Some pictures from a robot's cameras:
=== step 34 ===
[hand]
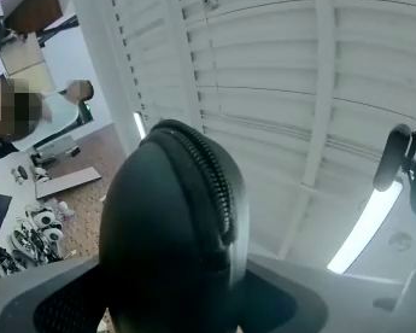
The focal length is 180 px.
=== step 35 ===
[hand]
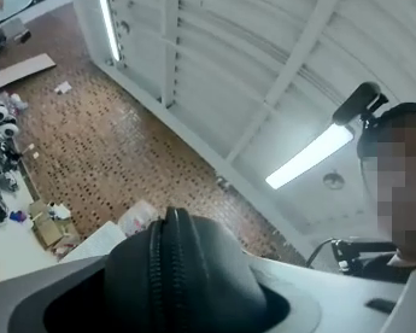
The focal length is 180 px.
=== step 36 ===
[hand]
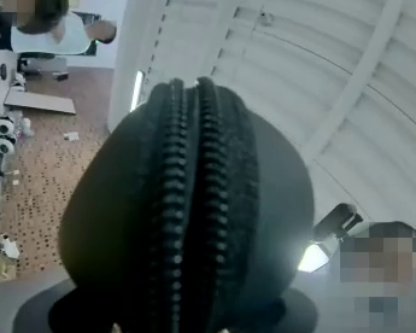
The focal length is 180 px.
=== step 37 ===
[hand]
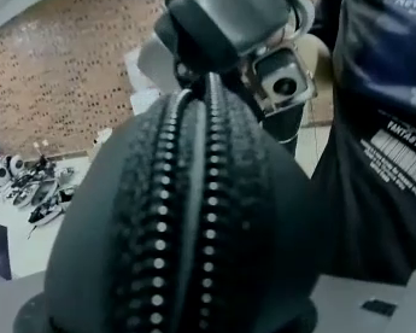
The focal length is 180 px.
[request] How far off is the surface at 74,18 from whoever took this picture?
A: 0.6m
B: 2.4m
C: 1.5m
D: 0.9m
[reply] C
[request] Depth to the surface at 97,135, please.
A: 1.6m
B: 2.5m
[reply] B
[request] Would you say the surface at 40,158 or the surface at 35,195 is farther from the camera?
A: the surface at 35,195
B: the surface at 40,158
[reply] B
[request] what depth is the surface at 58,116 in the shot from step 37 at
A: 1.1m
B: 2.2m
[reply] B
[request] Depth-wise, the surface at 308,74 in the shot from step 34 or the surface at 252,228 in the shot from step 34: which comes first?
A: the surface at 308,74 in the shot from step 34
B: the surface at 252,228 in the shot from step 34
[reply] A
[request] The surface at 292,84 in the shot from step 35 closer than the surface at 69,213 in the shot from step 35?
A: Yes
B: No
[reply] A
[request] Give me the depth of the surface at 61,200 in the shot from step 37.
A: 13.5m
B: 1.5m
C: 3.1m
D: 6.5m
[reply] B
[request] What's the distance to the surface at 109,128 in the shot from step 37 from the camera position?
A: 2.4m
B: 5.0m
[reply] A
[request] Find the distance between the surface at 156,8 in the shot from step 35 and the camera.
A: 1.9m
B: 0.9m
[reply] A
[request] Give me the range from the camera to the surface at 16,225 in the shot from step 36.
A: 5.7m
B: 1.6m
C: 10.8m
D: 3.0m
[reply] B
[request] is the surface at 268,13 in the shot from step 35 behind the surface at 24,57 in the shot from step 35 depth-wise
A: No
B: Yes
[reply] A
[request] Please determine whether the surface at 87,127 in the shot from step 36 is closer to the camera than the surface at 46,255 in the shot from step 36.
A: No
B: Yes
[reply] A
